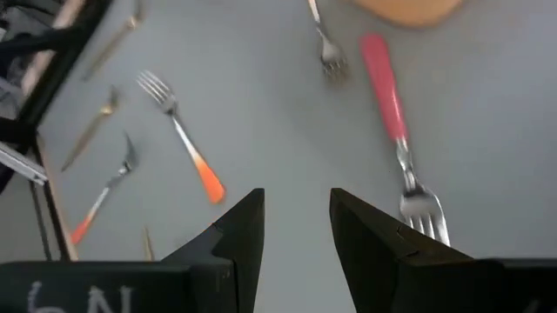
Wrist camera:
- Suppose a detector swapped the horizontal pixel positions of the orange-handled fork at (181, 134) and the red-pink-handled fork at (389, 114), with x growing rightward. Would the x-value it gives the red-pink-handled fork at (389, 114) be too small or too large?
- too small
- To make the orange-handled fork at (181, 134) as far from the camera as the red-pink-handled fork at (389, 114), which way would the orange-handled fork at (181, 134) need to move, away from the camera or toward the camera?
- toward the camera
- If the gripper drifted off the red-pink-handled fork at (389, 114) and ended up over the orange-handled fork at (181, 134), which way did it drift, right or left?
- left
